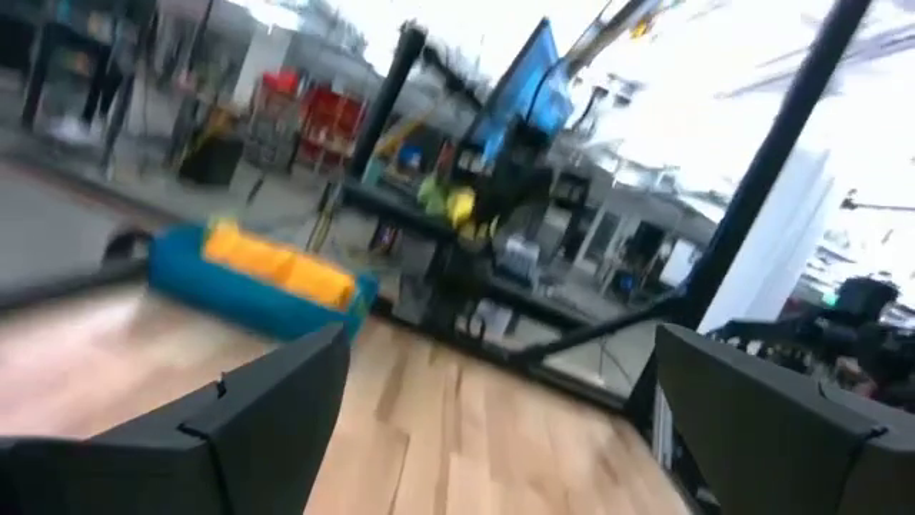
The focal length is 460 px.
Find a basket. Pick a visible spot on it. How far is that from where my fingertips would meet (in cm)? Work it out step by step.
Where the fingertips would meet: at (504, 343), depth ≈ 11.0 cm
Basket: at (218, 291), depth ≈ 50.5 cm
Ahead = object depth - fingertip depth = 50.5 - 11.0 = 39.5 cm
Right of the fingertips ≈ -27.7 cm
Down from the fingertips ≈ 1.2 cm
Distance = sqrt(ahead^2 + right^2 + down^2) = sqrt(39.5^2 + (-27.7)^2 + 1.2^2) = 48.3 cm
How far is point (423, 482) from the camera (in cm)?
39.6
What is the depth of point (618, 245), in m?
3.217
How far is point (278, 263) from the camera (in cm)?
58.7
